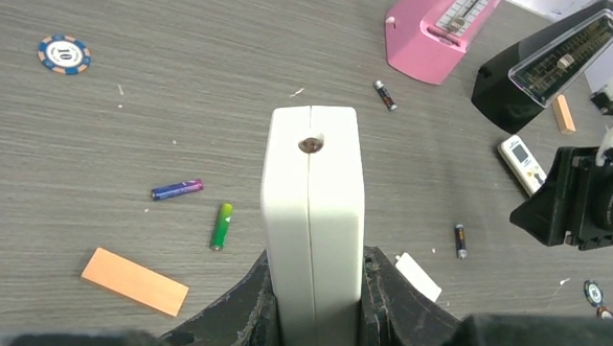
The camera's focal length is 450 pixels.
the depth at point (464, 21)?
22.7 inches
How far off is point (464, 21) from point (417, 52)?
2.7 inches
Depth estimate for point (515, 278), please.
21.9 inches
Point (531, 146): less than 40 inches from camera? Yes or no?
Yes
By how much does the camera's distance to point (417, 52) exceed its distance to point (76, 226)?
9.4 inches
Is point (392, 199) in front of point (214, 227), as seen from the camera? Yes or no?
No
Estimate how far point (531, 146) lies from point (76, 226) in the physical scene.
25.4 inches
